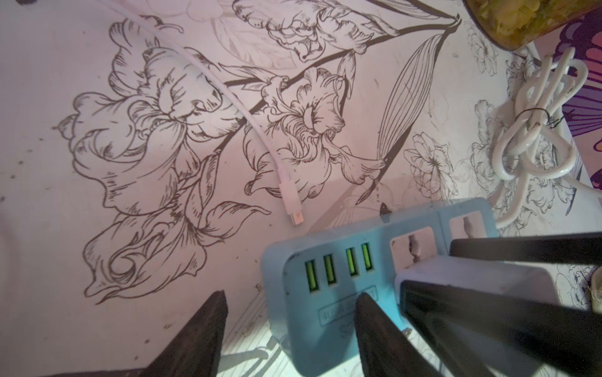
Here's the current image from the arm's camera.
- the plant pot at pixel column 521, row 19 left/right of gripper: Right
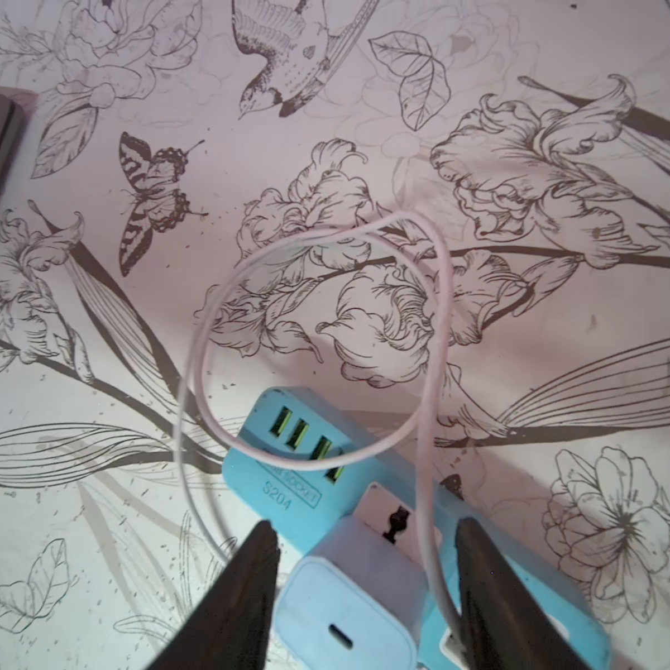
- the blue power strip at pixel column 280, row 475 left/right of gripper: Left
